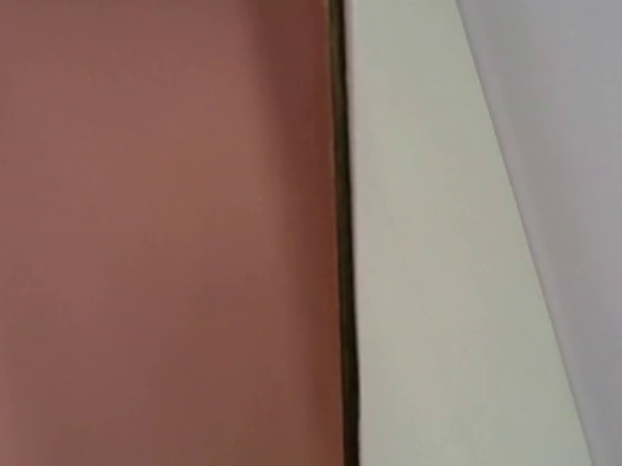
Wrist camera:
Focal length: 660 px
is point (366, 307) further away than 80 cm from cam No
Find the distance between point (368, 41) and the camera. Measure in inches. 15.8
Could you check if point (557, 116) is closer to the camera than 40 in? Yes
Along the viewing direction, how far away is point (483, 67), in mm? 511
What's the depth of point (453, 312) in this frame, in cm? 39.7
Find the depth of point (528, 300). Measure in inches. 18.6
